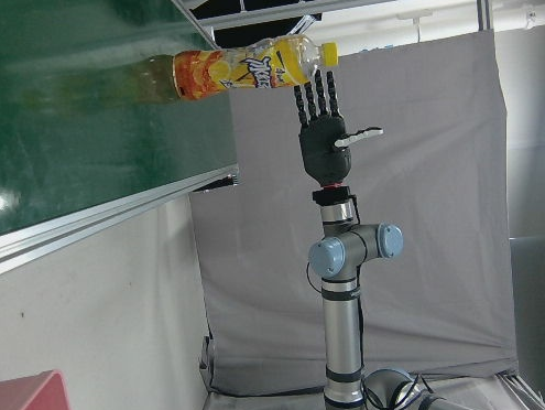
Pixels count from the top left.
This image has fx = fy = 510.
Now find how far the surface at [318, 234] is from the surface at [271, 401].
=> 50.6 centimeters
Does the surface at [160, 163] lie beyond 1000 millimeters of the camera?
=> No
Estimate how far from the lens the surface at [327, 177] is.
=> 118.1 centimeters
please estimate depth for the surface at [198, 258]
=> 157.7 centimeters
